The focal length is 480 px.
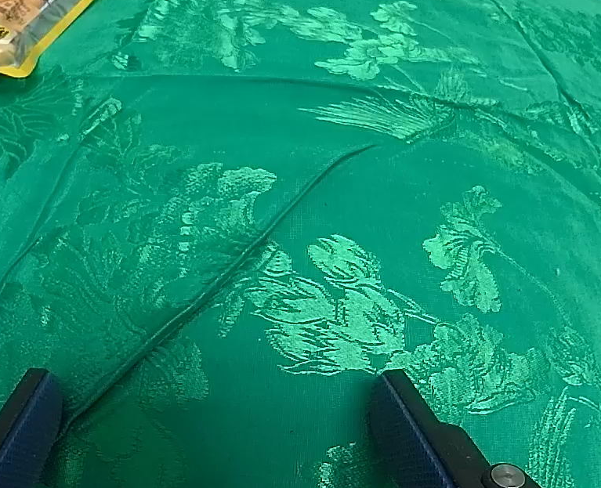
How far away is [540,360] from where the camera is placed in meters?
0.14

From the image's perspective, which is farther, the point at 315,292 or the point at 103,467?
the point at 315,292

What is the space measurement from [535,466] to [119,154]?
17.3 cm

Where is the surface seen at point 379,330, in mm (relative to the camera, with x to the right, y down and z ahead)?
(23, 24, 136)

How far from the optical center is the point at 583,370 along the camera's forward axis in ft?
0.44

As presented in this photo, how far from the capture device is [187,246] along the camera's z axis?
145 millimetres

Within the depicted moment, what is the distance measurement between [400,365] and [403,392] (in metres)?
0.02

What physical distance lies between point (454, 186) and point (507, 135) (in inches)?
2.18

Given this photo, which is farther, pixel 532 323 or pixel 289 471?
pixel 532 323

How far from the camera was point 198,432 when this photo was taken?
0.11 metres

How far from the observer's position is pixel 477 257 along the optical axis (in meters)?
0.16

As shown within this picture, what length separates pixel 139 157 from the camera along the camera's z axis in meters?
0.17

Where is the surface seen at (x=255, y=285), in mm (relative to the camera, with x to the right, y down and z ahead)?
(-13, 12, 140)

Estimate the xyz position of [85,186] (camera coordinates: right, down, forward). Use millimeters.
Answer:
(-74, -20, 156)

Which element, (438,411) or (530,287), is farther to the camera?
(530,287)

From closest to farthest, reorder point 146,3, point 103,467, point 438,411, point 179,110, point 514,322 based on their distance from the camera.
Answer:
point 103,467 < point 438,411 < point 514,322 < point 179,110 < point 146,3

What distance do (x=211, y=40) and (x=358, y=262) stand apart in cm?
14.8

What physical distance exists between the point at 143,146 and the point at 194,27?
102mm

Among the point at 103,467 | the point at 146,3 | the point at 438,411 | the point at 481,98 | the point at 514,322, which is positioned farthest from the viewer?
the point at 146,3

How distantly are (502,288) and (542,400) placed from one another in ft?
0.13

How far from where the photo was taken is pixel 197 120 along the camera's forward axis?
18.4 cm

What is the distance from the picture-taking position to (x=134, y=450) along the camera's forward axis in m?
0.11

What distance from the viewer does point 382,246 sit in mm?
155
